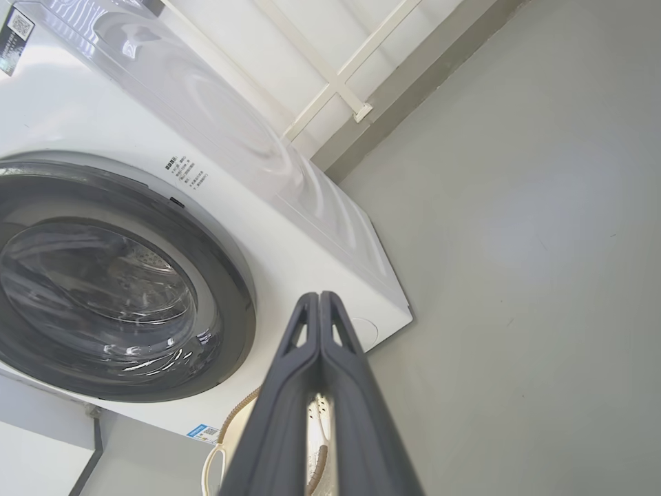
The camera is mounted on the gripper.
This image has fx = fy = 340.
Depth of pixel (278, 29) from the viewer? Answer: about 949 mm
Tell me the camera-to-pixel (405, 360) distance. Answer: about 585 mm
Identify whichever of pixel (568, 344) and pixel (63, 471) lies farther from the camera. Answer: pixel (63, 471)
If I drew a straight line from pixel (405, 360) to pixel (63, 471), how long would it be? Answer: about 1620 mm
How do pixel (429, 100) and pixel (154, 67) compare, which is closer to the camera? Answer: pixel (154, 67)
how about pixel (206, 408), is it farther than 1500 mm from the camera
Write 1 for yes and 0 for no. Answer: 0
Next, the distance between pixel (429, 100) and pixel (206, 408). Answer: about 1031 mm
